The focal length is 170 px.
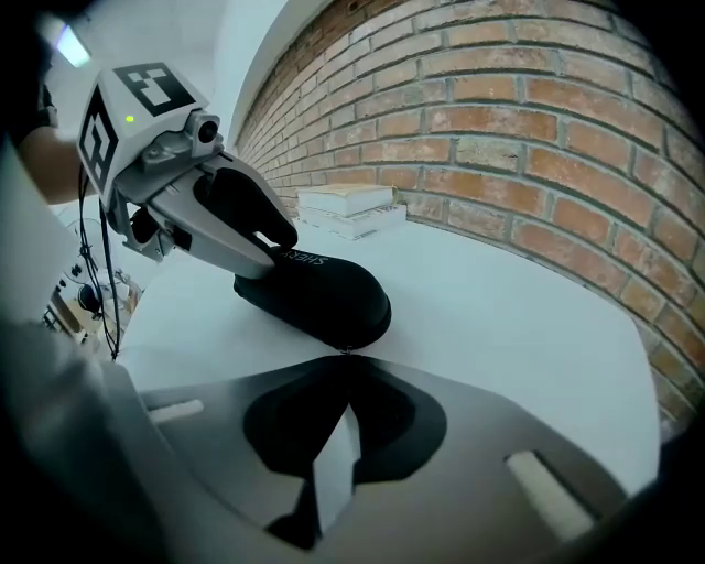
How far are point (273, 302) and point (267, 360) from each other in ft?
0.169

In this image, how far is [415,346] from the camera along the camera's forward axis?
12.5cm

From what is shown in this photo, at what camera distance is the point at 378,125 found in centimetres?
31.1

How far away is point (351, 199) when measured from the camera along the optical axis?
29.3 centimetres

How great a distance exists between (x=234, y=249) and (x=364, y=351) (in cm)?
12.1

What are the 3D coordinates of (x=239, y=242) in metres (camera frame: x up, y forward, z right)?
(0.023, 0.099, -0.075)

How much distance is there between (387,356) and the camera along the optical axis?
121 mm

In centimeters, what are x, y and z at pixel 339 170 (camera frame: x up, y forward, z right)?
(34.0, 47.7, -3.9)

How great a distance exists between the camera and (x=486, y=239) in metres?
0.261

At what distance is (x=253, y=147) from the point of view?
1036mm

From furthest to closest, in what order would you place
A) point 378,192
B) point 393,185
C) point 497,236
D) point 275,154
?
point 275,154, point 393,185, point 378,192, point 497,236

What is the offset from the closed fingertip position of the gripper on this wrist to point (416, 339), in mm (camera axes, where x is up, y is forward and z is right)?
(0, 24, 62)

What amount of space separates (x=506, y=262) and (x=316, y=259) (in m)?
0.282

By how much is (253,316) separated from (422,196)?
1.234ft

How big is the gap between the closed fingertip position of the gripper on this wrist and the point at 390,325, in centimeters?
5.8

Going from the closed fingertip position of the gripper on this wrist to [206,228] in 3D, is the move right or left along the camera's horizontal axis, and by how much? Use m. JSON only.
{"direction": "left", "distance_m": 0.084}

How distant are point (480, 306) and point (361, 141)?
1.503ft

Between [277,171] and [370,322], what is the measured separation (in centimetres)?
109.7

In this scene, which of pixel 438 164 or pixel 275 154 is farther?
pixel 275 154

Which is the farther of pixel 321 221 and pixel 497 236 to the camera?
pixel 321 221

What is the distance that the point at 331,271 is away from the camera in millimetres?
133

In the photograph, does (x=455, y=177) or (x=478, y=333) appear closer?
(x=478, y=333)

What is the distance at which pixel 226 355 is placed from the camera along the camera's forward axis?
12.6 cm

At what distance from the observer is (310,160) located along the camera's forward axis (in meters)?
0.569

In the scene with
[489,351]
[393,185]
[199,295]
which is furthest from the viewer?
[393,185]

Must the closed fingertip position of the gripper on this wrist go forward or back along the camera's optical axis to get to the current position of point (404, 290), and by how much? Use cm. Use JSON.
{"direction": "forward", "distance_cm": 7.6}

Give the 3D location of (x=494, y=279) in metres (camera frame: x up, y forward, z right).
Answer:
(-0.003, 0.181, 0.187)
